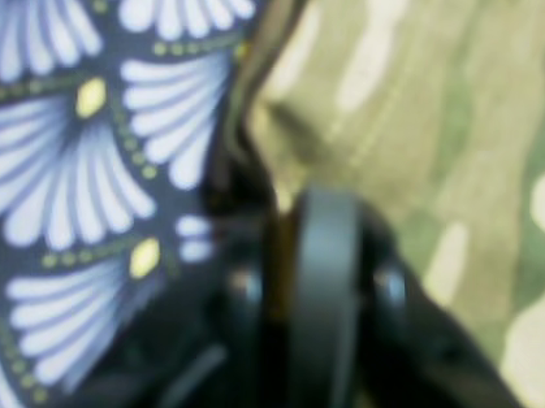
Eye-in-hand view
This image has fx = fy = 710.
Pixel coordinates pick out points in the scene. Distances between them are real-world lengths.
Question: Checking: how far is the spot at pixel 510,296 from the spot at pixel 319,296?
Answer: approximately 0.041 meters

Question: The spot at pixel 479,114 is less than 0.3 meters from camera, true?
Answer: yes

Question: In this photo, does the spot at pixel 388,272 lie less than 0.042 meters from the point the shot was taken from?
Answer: no

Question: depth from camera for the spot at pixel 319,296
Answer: approximately 0.094 meters

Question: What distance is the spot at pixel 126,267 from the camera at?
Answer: approximately 0.116 meters

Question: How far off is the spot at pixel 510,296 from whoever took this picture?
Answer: approximately 0.116 meters

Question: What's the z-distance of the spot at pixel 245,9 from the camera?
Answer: approximately 0.127 meters

